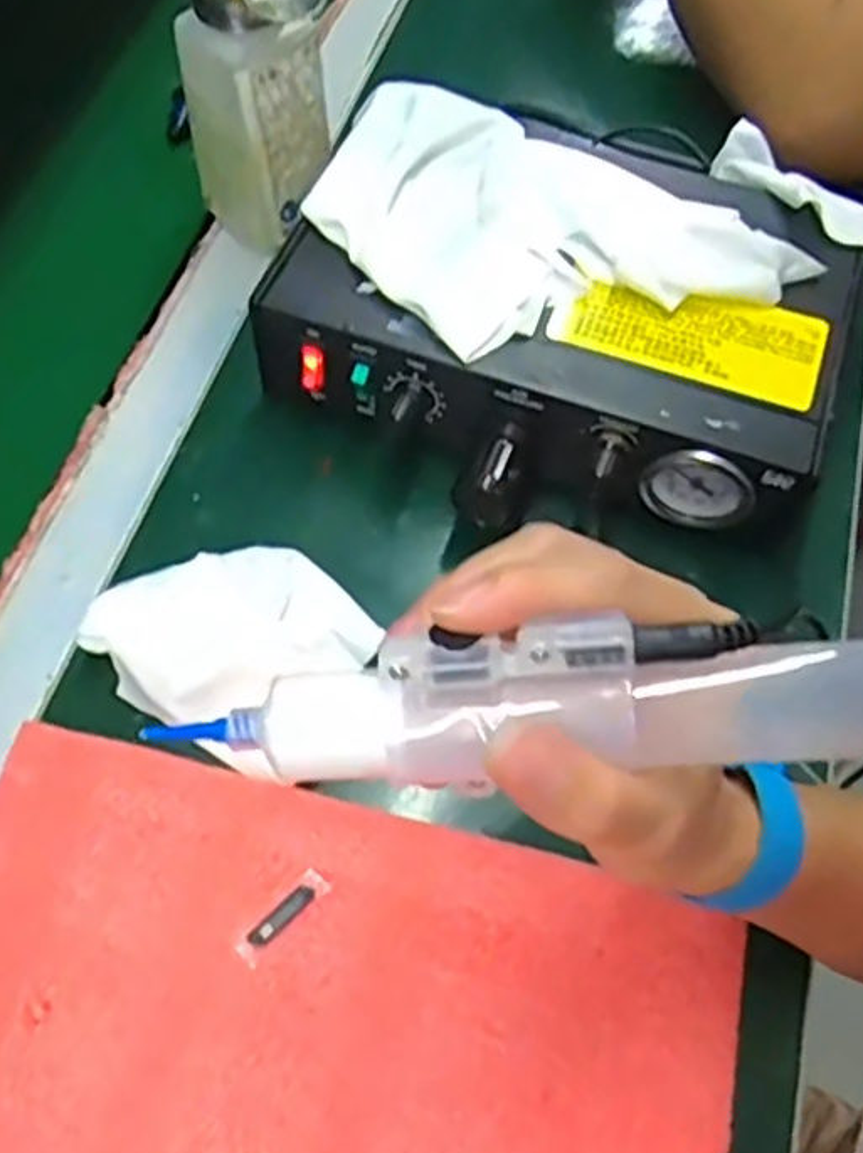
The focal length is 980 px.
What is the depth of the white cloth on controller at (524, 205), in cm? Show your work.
Edge pixels: (357, 115), (780, 299)
True span: about 19.7 cm
Span in pixels = sqrt((780 - 357)^2 + (299 - 115)^2) = 461 px
Depth = focal length * true span / span in pixels = 980 * 19.7 / 461 = 41.9 cm
